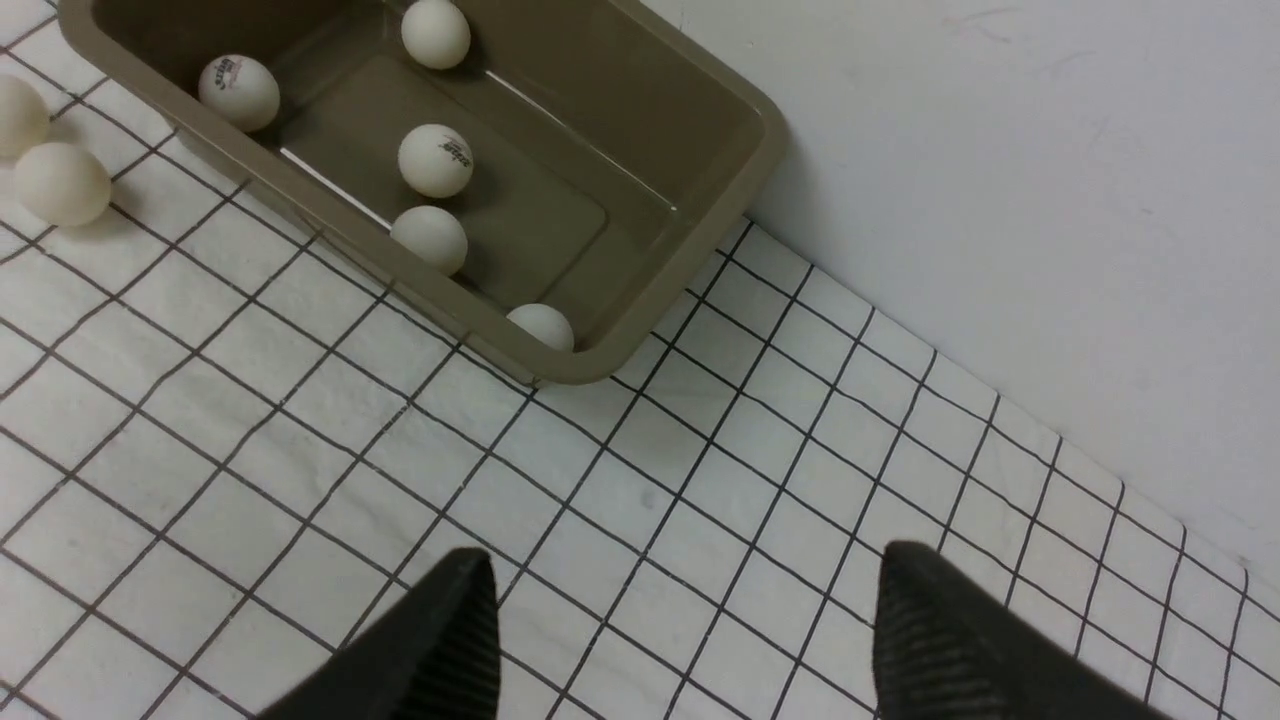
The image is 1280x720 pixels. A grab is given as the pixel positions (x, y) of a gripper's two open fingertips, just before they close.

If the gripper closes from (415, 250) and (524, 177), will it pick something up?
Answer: No

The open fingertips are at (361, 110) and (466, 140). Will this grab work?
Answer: No

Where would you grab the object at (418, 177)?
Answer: [[378, 163], [486, 185]]

